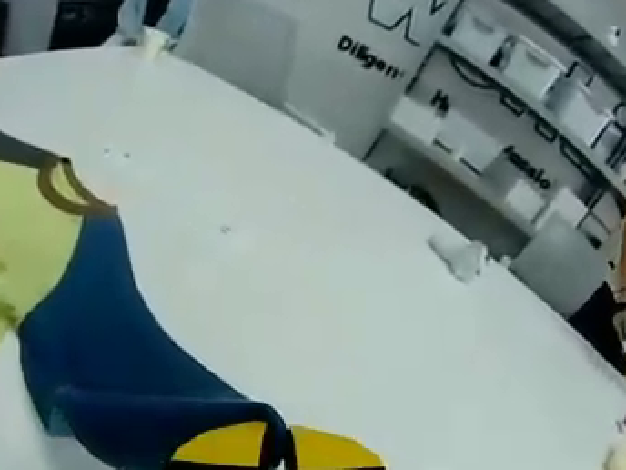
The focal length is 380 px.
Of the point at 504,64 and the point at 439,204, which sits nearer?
the point at 504,64

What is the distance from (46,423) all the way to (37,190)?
0.970 ft

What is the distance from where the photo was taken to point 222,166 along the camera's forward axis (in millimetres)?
645

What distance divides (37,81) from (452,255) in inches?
36.94

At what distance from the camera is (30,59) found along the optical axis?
63.5 cm

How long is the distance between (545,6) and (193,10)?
5.969ft

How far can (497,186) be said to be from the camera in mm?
2096

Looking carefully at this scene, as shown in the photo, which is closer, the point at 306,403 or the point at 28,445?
the point at 28,445

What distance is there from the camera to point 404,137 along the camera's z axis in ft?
6.457

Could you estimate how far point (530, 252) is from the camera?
1.753m

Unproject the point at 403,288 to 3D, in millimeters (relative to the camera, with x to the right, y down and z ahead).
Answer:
(151, 88, 624)

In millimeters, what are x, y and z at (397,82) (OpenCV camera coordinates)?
(586, -1019, 2414)

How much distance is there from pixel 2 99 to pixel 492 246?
106.40 inches

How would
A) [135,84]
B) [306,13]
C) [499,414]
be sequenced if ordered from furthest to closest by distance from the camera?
[306,13]
[135,84]
[499,414]

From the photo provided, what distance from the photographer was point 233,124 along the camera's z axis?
2.671 ft

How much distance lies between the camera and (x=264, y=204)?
0.613 metres

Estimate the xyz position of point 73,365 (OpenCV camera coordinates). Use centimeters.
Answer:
(-19.8, 10.9, 26.4)

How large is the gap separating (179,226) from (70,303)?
192 millimetres

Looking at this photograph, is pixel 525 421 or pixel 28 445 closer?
pixel 28 445

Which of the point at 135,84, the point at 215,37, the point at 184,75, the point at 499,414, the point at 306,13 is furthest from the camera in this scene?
the point at 306,13

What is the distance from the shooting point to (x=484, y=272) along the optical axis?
881mm

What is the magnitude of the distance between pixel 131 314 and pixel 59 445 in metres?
0.150

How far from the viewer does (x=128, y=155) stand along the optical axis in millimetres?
534
